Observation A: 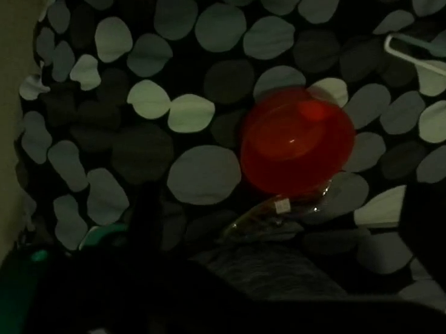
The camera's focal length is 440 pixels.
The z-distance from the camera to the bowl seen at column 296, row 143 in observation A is 49 centimetres.
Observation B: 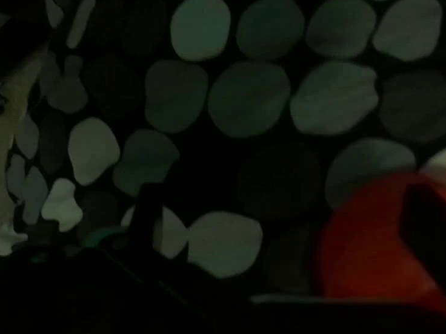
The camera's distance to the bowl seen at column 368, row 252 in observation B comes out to 27 centimetres.
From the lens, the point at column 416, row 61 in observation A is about 48 centimetres away.
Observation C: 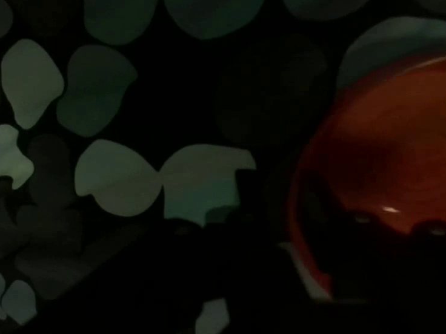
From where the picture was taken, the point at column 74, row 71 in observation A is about 55 centimetres away.
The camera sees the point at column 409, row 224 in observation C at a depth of 21 centimetres.
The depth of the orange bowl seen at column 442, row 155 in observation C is 20 centimetres.
